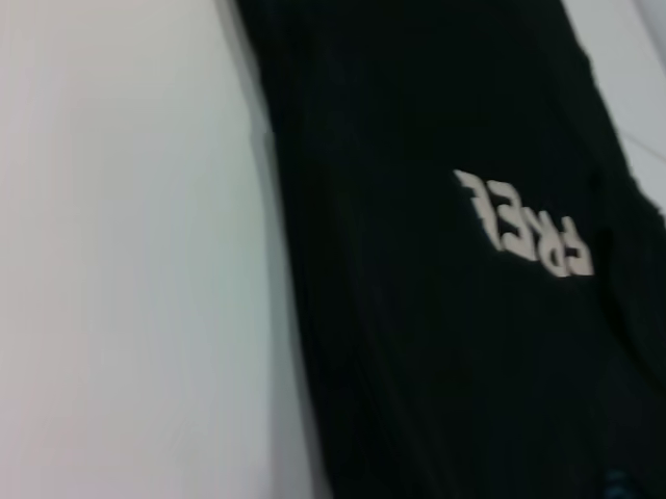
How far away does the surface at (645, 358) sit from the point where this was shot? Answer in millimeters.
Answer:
453 mm
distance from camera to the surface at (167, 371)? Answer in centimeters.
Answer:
19.9 cm
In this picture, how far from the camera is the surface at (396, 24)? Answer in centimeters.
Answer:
40.3 cm
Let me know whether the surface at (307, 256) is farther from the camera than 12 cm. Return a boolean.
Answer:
True
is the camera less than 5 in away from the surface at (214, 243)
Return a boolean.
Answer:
False
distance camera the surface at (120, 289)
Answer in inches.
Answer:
7.8 in
